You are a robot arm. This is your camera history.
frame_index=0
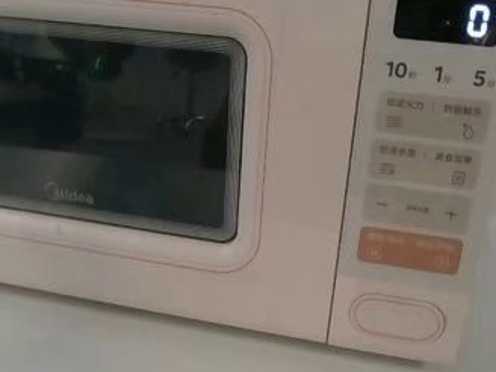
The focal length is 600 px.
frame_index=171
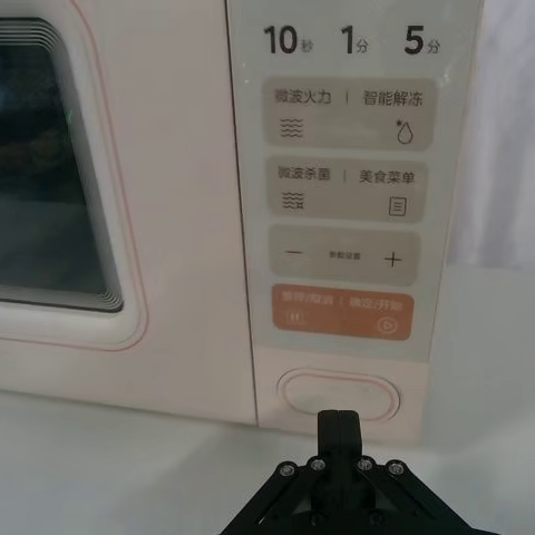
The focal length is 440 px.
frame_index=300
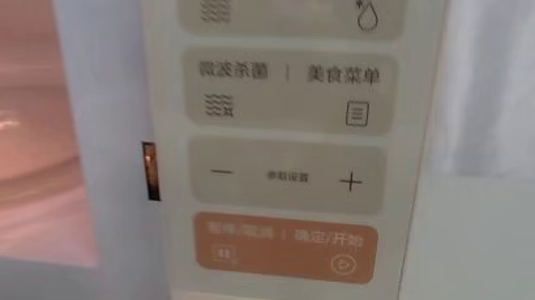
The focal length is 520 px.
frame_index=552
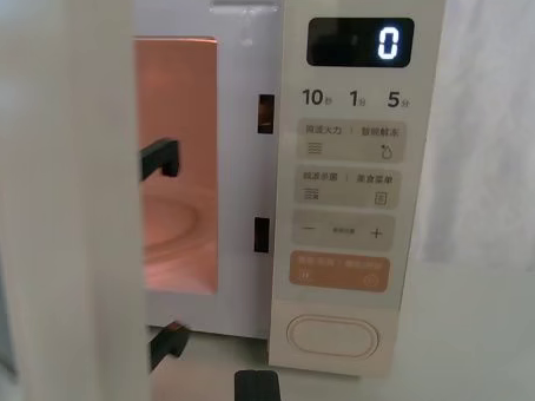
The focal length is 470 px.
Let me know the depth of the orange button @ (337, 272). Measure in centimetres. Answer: 27.9 cm.
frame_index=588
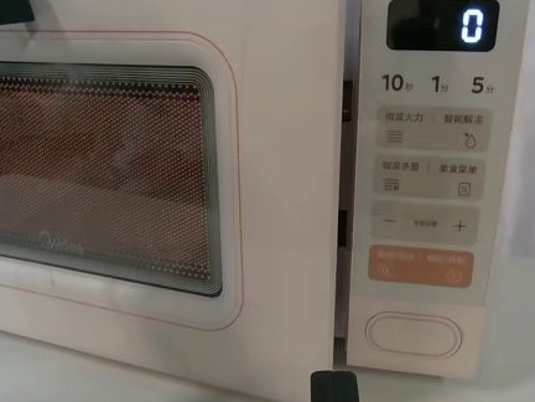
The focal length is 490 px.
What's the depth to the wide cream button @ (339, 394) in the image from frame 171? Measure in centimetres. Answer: 20.4 cm.
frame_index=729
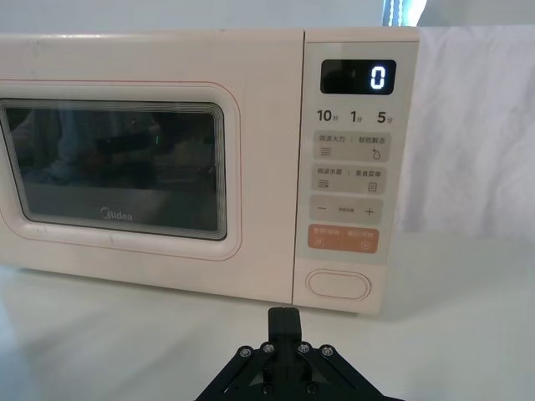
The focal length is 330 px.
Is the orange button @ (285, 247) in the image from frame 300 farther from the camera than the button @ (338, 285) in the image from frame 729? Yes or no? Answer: No.
